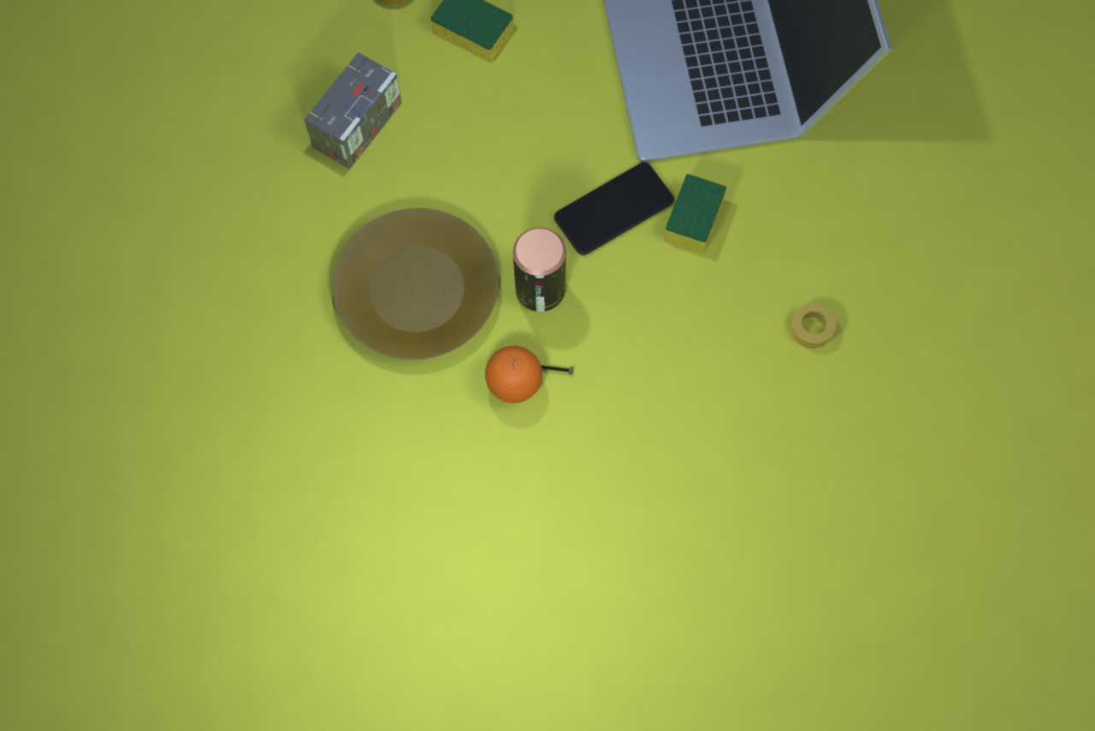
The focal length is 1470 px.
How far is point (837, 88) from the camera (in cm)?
191.9
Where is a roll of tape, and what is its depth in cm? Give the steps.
Position in the image: (816, 313)
Edges: (805, 347), (820, 304)
Span in the image = sqrt((820 - 805)^2 + (347 - 304)^2) = 46 px
True span ≈ 6.2 cm
Distance = focal length * true span / span in the image = 1470 * 6.2 / 46 = 198.1 cm
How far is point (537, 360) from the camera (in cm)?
184.3
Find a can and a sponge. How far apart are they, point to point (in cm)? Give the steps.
Can: pixel (540, 269), depth ≈ 180.8 cm
Sponge: pixel (695, 213), depth ≈ 192.7 cm
Difference across the image ≈ 21.8 cm
Depth difference = 192.7 - 180.8 = 11.9 cm
Total distance = sqrt(difference across the image^2 + depth difference^2) = sqrt(21.8^2 + 11.9^2) = 24.8 cm
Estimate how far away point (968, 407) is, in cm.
187.0
